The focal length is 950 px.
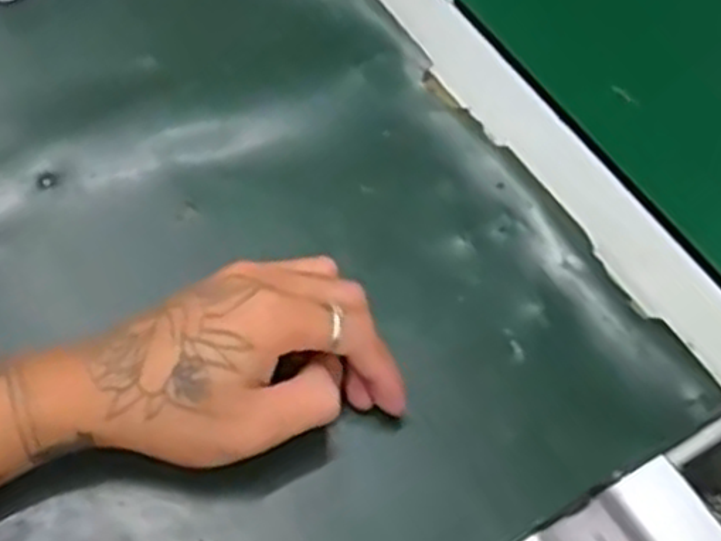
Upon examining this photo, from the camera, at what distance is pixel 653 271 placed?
0.492 meters

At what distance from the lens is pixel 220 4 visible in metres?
0.550

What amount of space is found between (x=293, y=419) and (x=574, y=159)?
0.216 metres

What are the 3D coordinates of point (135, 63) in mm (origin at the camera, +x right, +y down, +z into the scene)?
(-131, -120, 528)

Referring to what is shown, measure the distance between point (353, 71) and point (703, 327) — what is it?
220 millimetres

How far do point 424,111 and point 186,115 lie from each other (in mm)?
130

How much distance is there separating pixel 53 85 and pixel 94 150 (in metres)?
0.049

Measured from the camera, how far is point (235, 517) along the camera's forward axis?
429 mm

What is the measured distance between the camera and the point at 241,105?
525 mm

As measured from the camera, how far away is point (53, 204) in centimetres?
48.6

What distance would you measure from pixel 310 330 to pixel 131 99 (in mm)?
197

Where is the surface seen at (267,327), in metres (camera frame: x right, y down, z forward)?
(-0.041, 0.024, 0.395)

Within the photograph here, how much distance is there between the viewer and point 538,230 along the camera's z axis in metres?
0.505

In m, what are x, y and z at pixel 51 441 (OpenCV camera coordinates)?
(-0.131, 0.072, 0.386)

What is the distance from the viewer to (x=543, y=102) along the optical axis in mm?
542

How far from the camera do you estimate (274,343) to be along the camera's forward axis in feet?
1.300

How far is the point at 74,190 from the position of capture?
0.490 m
